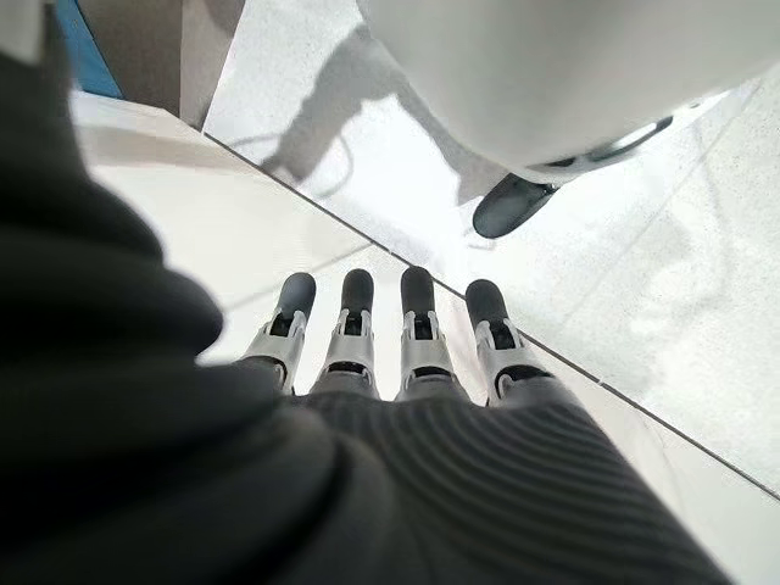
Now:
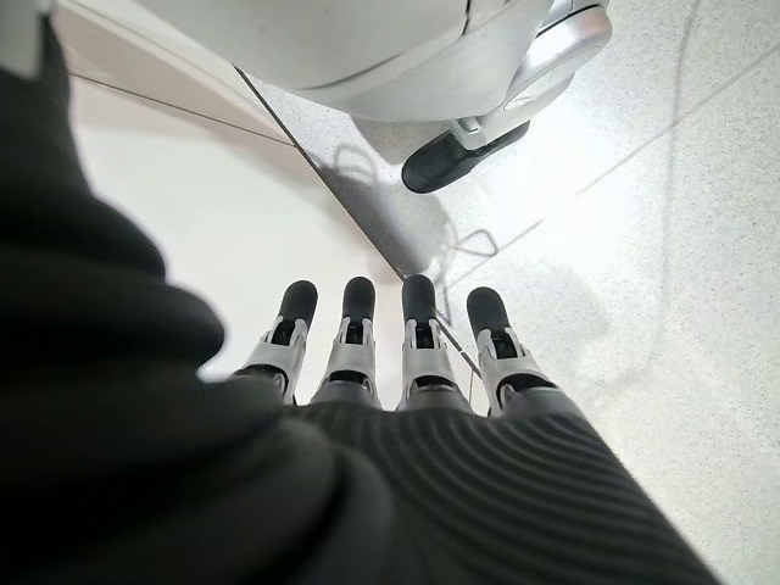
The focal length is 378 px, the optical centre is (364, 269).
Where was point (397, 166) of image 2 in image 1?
[466, 219]
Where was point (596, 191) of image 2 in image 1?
[694, 182]
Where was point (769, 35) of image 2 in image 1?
out of view
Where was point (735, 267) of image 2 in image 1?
out of view
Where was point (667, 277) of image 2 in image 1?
out of view
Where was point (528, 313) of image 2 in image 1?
[664, 325]
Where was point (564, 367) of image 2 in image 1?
[724, 369]
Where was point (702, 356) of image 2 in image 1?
out of view
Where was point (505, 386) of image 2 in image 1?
on the gripper
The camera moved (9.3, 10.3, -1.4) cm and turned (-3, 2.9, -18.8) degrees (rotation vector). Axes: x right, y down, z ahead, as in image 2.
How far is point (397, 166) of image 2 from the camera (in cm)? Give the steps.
Match in image 1: (466, 219)
Lens distortion: small
Corrected for the turn = (466, 219) rotated by (3, -2.9, 18.8) degrees = (460, 232)
Disparity in y = 232 - 166 = 66 px
Pixels from centre = 232 - 269 = -37 px
Depth = (focal length × move down - pixels from centre × move ahead) / disparity = (378 × 10.3 - (-37) × (-1.4)) / 66 = (3893.4 - 51.8) / 66 = 3841.6 / 66 = 58.2 cm
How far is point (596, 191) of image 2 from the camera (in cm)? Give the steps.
Match in image 1: (694, 182)
Lens distortion: too large to triangulate
Depth by eye ≈ 51.8 cm
